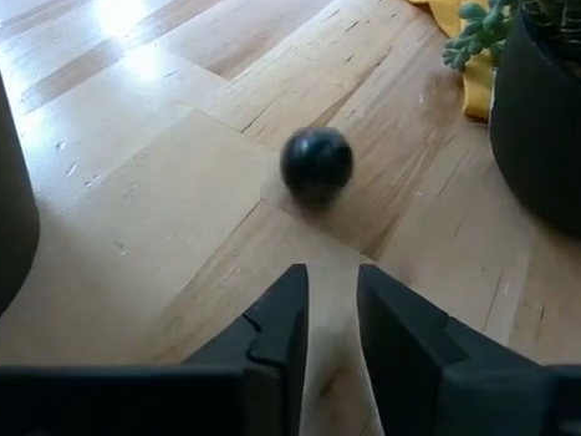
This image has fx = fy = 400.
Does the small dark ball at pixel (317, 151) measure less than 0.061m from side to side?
yes
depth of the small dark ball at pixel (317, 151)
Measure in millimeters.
130mm
